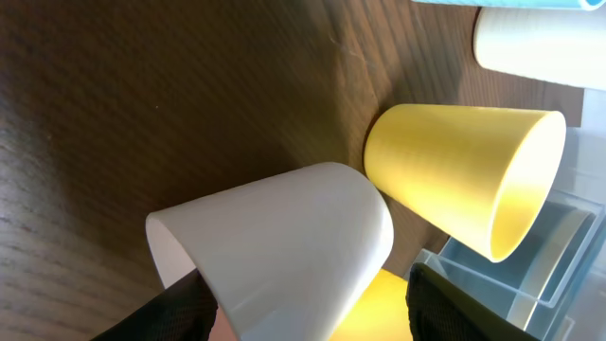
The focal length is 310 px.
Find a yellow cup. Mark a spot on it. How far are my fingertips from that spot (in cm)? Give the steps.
Where the fingertips would meet: at (302, 279), depth ≈ 9.5 cm
Yellow cup: at (461, 160), depth ≈ 13.7 cm
Forward = object depth − fingertip depth = 13.7 − 9.5 = 4.2 cm
Right of the fingertips ≈ 7.1 cm
Down from the fingertips ≈ -3.8 cm
Total distance = √(forward² + right² + down²) = √(4.2² + 7.1² + (-3.8)²) = 9.1 cm
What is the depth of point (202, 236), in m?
0.086
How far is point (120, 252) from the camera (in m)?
0.122
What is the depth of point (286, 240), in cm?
9.5
